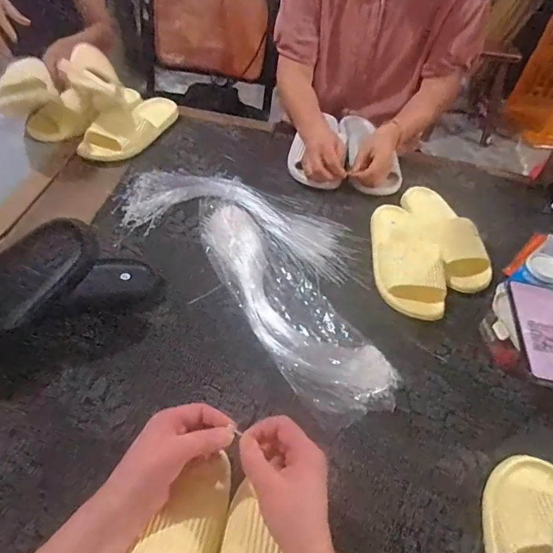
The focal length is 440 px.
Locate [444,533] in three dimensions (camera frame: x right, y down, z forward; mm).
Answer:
(183, 280, 483)

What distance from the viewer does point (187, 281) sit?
0.67m

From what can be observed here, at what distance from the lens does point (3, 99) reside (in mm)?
790

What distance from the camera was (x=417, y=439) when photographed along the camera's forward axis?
54.4 cm

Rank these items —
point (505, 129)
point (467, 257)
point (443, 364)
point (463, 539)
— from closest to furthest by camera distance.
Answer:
point (463, 539) < point (443, 364) < point (467, 257) < point (505, 129)

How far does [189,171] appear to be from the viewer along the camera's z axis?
849mm

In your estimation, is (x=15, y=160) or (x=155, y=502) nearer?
(x=155, y=502)

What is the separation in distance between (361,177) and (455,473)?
0.52 meters

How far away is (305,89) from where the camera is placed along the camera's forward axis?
36.79 inches

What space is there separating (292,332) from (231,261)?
0.494ft

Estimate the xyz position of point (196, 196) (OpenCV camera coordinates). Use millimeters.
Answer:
(-147, -147, 802)

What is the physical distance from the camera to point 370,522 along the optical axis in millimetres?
486

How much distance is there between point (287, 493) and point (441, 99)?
87.6 centimetres

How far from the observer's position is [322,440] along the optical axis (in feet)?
1.75

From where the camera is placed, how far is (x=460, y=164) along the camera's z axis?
103.7 cm

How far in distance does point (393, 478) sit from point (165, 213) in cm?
53.7

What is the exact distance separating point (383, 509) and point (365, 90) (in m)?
0.88

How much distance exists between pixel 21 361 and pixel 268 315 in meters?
0.32

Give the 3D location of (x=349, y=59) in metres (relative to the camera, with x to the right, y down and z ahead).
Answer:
(0.164, -0.491, 0.998)

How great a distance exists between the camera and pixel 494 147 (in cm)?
249.1

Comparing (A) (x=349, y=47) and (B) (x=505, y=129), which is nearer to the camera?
(A) (x=349, y=47)

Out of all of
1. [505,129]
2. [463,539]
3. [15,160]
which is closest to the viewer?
[463,539]

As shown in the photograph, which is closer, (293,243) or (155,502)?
(155,502)
